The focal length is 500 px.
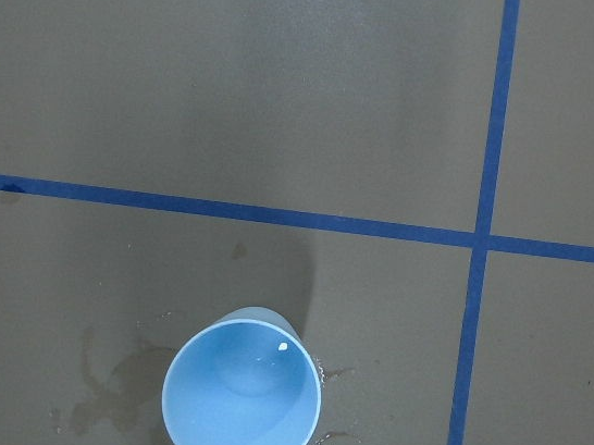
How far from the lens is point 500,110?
1.053ft

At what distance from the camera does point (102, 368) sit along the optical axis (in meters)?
0.327

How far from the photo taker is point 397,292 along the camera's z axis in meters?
0.326

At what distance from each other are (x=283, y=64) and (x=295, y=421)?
213mm

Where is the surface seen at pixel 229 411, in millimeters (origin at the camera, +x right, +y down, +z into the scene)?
(-40, 111, 298)

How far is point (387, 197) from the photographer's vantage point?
32.3cm

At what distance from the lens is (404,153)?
322mm

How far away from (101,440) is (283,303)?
0.482 feet

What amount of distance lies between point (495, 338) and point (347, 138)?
162mm

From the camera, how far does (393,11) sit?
317 millimetres

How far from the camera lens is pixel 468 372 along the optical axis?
0.329m

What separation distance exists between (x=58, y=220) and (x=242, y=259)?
120 mm

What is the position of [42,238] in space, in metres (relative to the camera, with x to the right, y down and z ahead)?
(-0.162, 0.010, 0.322)

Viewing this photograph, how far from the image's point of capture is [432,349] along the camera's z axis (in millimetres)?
328

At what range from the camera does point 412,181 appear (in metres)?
0.323

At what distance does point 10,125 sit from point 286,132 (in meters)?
0.176

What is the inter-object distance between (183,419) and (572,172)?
27.9 centimetres

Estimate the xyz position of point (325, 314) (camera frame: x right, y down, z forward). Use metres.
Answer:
(0.019, 0.060, 0.327)
